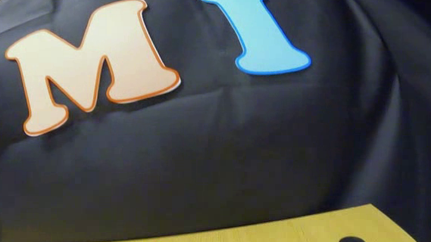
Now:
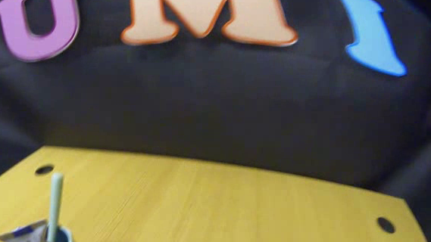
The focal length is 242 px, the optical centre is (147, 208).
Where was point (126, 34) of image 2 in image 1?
[27, 127]
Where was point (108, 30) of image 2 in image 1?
[15, 123]
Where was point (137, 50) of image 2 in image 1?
[41, 140]
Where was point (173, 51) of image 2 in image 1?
[71, 132]
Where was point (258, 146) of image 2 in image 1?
[183, 208]
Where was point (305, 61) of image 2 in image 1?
[197, 99]
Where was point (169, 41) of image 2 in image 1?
[64, 125]
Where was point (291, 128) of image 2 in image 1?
[210, 177]
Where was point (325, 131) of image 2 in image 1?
[249, 166]
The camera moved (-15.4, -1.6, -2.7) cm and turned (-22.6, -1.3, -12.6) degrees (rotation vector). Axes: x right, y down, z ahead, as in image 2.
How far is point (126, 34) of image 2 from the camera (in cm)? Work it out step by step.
In image 1: (27, 127)
Lens distortion: too large to triangulate
Depth ≈ 40.5 cm
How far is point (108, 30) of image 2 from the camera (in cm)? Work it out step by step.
In image 1: (15, 123)
Lens distortion: too large to triangulate
Depth ≈ 40.3 cm
